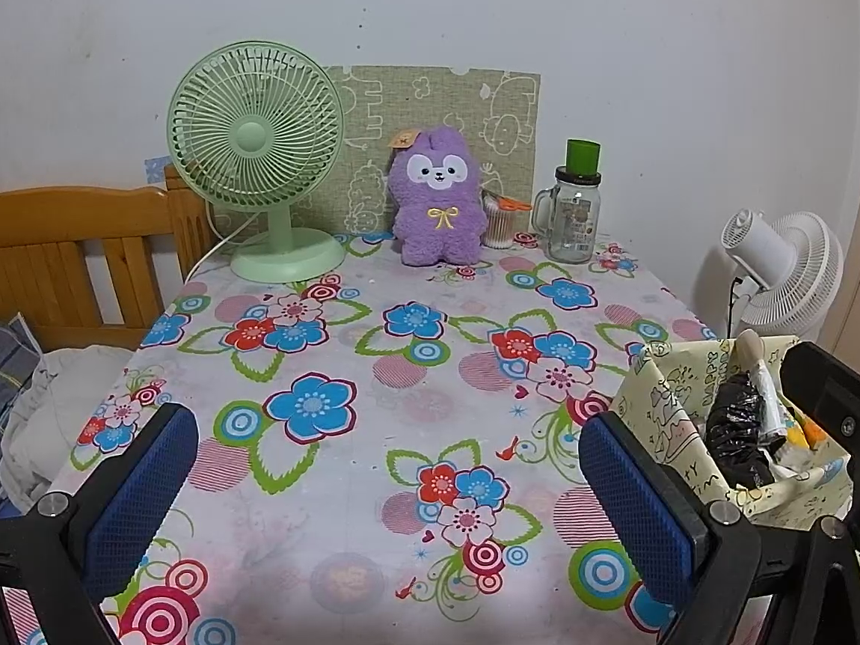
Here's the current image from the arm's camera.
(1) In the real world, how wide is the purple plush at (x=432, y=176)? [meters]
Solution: 0.126 m.
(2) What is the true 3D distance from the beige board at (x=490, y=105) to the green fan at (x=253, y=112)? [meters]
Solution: 0.406 m.
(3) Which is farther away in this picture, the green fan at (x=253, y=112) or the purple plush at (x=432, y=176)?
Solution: The purple plush.
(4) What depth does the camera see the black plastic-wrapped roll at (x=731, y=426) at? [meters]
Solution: 0.239 m.
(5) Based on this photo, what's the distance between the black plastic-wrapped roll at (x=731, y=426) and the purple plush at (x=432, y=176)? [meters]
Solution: 0.520 m.
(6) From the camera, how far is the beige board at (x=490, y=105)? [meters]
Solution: 0.712 m.
